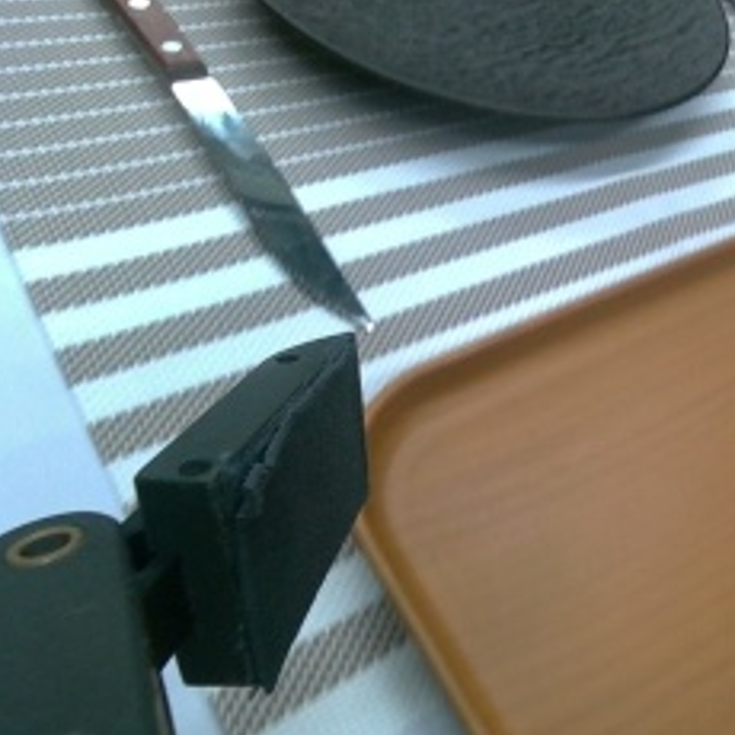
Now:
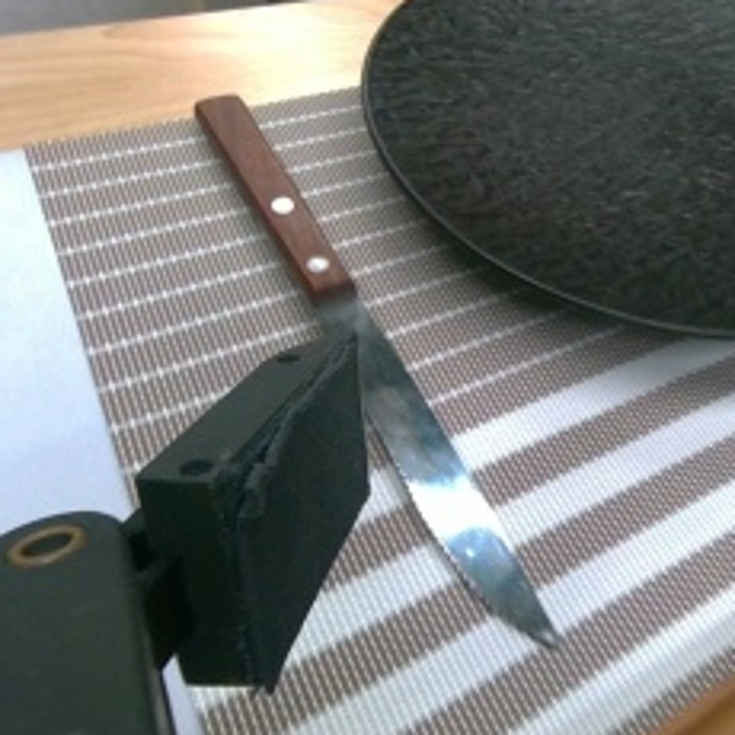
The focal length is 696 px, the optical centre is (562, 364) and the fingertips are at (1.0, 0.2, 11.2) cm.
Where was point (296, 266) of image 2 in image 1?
[151, 48]
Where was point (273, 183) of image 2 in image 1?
out of view
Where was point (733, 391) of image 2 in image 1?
[539, 177]
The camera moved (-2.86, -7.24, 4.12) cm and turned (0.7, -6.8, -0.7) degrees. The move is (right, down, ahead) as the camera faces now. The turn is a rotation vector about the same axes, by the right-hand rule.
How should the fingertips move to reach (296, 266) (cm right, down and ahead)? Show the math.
In image 1: (151, 48)
Lens distortion: small
Without the rotation = (151, 48) rotated by (-0.7, 6.8, 0.7) degrees = (261, 72)
Shift in y = 72 − 266 = -194 px
Pixels from centre = 72 − 364 = -292 px
Depth = (focal length × move down − pixels from centre × move ahead) ÷ shift = (696 × (-7.24) − (-292) × 4.12) ÷ (-194) = (-5039.04 − (-1203.04)) ÷ (-194) = -3836 ÷ (-194) = 19.8 cm
Right of the camera = (x − centre x) × depth ÷ focal length = (296 − 562) × 19.8 ÷ 696 = -7.6 cm
Down from the camera = (y − centre y) × depth ÷ focal length = (266 − 364) × 19.8 ÷ 696 = -2.8 cm
Offset = (right, down, depth) − fingertips = (-7.6, -2.8, 19.8) − (1.0, 0.2, 11.2) = (-8.6, -3.0, 8.6) cm
Between the fingers? no
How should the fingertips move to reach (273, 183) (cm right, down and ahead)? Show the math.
In image 1: out of view, so can't triangulate
Depth by eye ≈ 21.1 cm
Right of the camera = (x − centre x) × depth ÷ focal length = (273 − 562) × 21.1 ÷ 696 = -8.8 cm
Down from the camera = (y − centre y) × depth ÷ focal length = (183 − 364) × 21.1 ÷ 696 = -5.5 cm
Offset = (right, down, depth) − fingertips = (-8.8, -5.5, 21.1) − (1.0, 0.2, 11.2) = (-9.8, -5.7, 9.9) cm
Between the fingers? no
